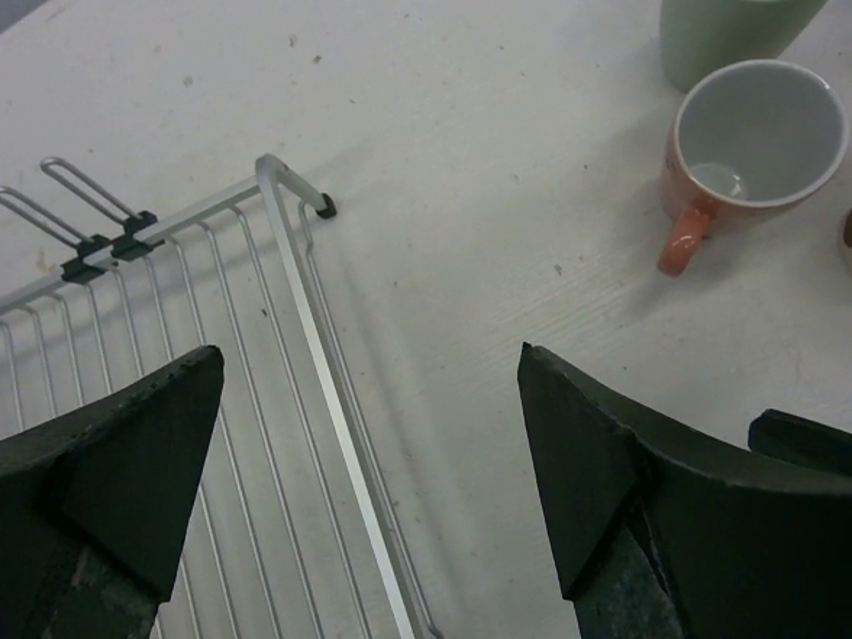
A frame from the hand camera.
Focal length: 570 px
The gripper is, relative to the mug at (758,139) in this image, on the left.
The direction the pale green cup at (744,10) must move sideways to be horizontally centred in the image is left.
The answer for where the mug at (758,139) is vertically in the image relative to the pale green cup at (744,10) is down.
